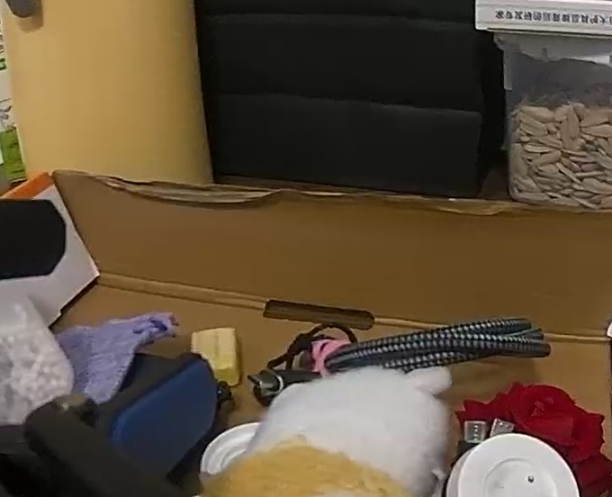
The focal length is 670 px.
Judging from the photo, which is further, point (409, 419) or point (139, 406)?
point (409, 419)

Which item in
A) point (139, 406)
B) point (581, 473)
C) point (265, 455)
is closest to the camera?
point (139, 406)

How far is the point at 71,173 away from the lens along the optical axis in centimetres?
35.9

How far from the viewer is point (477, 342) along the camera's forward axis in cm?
21.6

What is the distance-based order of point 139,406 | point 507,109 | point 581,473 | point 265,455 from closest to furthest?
point 139,406 < point 265,455 < point 581,473 < point 507,109

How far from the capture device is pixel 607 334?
0.290 metres

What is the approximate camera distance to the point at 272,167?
0.526 m

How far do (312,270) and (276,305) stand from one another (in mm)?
32

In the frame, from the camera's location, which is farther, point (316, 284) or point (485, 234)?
point (316, 284)

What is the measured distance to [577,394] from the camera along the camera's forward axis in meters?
0.266

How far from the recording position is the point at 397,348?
222 millimetres

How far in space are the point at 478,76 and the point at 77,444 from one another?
0.396 meters

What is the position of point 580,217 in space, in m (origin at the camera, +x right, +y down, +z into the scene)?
(0.118, -0.013, 0.272)

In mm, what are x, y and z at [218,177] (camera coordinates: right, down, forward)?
(-73, -57, 544)

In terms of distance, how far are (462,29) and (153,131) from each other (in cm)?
21.3

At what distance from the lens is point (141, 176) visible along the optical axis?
1.418ft

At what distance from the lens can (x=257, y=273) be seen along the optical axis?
347 mm

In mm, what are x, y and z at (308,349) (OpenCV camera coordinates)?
(0, 43, 287)

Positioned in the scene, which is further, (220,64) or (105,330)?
(220,64)

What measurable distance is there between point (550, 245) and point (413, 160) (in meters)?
0.198

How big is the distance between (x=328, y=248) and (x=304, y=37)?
21.1 centimetres

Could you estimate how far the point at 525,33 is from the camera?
37.7 cm

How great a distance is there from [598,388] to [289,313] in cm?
15.7
